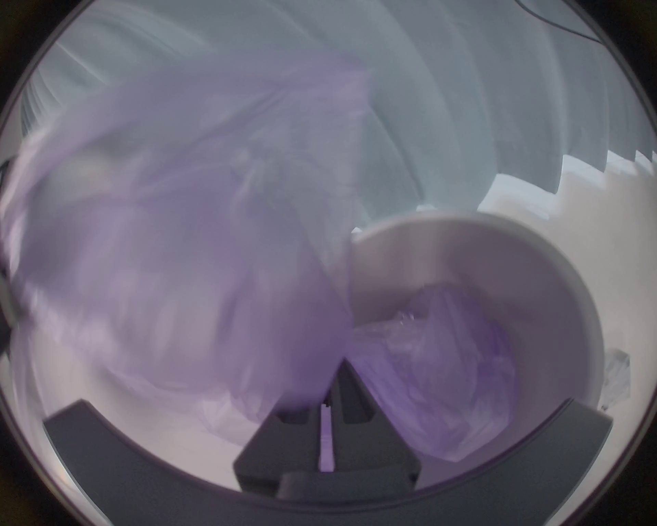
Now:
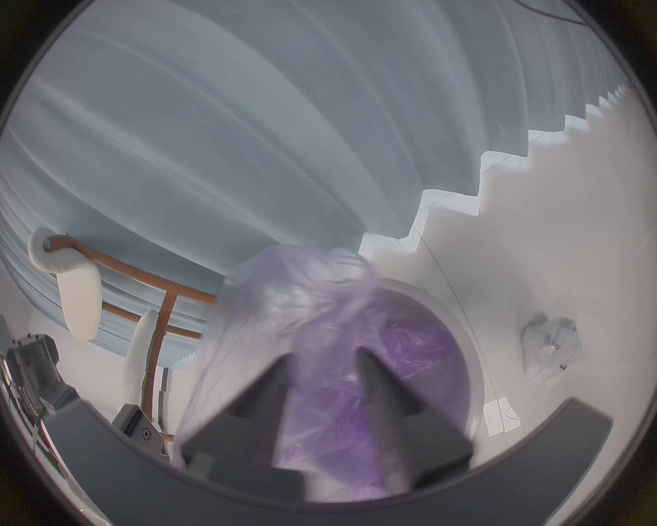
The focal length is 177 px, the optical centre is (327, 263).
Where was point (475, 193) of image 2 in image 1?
[554, 191]
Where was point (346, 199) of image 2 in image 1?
[413, 152]
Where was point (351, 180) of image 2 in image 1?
[427, 123]
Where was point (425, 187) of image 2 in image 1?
[500, 170]
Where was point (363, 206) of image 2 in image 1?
[432, 164]
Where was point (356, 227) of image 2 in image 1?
[414, 191]
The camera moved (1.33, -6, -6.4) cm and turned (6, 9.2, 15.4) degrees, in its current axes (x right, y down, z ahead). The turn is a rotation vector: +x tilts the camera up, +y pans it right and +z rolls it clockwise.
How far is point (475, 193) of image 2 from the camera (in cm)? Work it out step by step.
Same point in image 1: (554, 191)
Lens distortion: too large to triangulate
Depth by eye ≈ 30.8 cm
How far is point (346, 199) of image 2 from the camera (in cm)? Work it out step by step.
Same point in image 1: (413, 152)
Lens distortion: too large to triangulate
Depth by eye ≈ 36.6 cm
